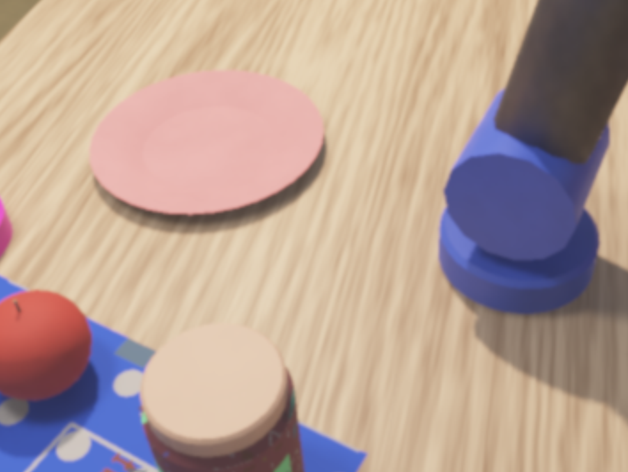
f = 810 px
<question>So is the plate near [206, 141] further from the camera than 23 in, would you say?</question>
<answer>Yes</answer>
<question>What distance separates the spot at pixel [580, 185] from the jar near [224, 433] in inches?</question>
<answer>10.8 in</answer>
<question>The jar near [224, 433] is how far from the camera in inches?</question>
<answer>15.7 in</answer>
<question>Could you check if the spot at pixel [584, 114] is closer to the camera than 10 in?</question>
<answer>No</answer>
